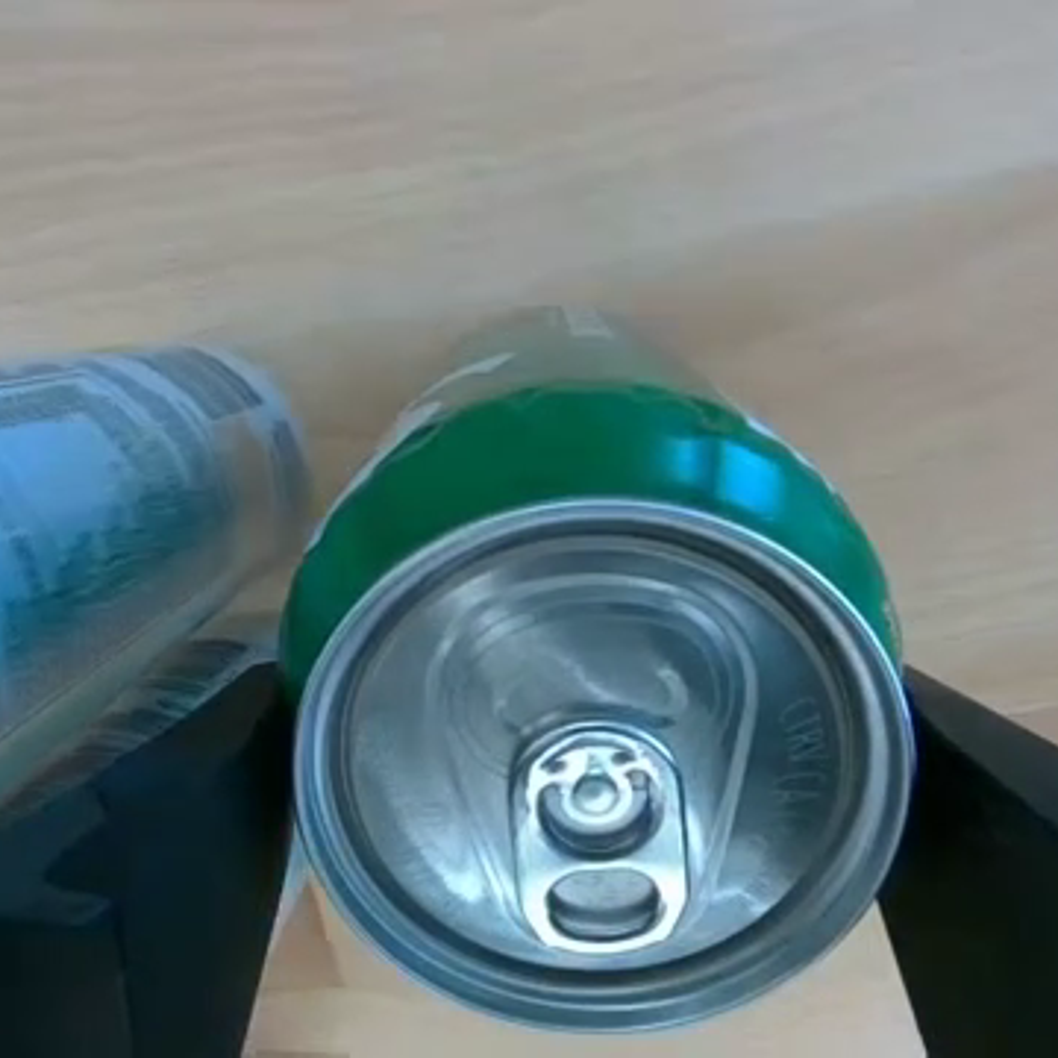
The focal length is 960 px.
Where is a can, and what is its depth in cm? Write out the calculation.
Pixel: (592, 648)
Edge pixels: (333, 512), (864, 905)
Span in pixels = √((864 - 333)² + (905 - 512)²) = 661 px
True span ≈ 6.0 cm
Depth = focal length · true span / span in pixels = 960 · 6.0 / 661 = 8.7 cm
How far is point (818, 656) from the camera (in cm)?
8.0
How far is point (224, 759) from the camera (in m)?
0.081
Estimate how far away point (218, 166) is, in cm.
20.3
